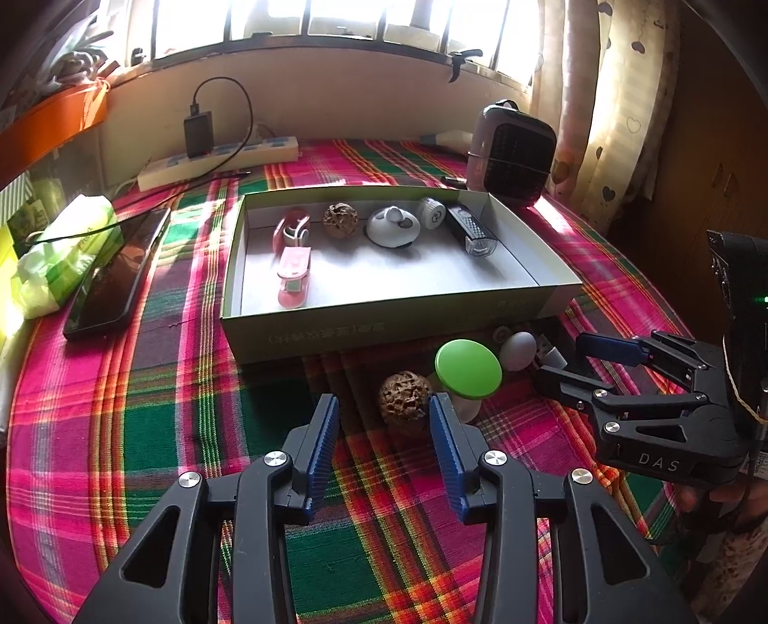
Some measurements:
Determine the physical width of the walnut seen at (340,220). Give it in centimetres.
2.7
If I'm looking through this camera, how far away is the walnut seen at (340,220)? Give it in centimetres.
21.4
